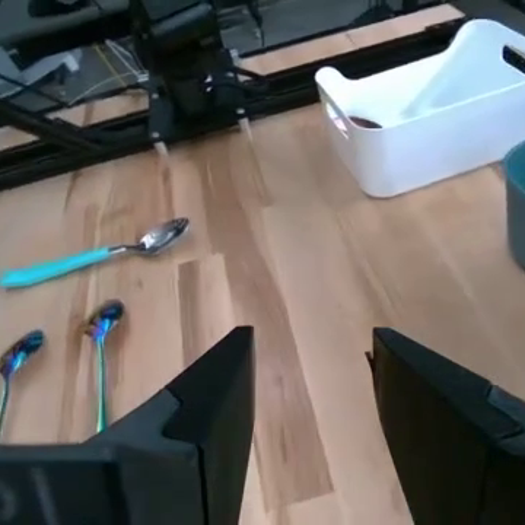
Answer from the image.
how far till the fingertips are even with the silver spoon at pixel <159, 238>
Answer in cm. About 34cm.
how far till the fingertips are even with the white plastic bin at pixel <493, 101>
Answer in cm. About 33cm.
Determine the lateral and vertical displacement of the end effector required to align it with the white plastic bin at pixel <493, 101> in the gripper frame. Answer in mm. Right by 175mm and up by 43mm.
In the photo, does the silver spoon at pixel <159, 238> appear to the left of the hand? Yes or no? Yes.
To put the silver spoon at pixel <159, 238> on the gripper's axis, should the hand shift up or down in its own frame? Down.
